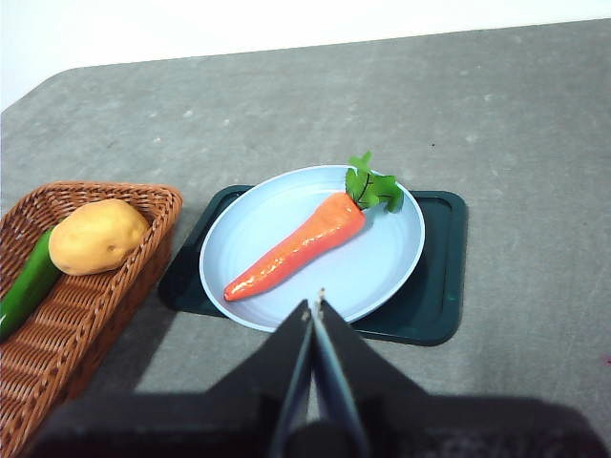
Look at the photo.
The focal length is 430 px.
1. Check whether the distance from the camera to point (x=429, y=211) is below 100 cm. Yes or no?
Yes.
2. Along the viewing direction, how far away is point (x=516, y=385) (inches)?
Approximately 11.3 in.
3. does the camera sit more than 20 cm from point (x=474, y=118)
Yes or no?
Yes.
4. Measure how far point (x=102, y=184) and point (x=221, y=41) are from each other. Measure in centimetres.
I'd say 44.4 cm.
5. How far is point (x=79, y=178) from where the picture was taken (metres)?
I'd say 0.590 m.
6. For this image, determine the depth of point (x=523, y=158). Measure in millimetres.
The depth is 436 mm.
